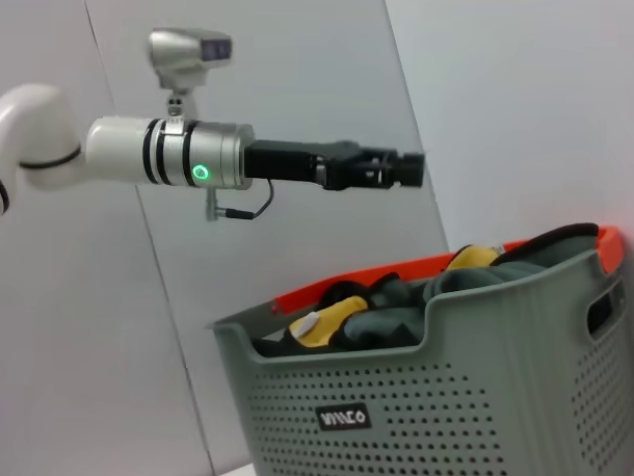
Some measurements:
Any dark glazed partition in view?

No

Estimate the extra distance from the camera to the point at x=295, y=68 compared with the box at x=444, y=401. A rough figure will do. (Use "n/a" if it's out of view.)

336 mm

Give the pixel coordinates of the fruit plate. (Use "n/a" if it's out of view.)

n/a

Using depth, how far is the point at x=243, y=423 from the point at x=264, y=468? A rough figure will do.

46 mm

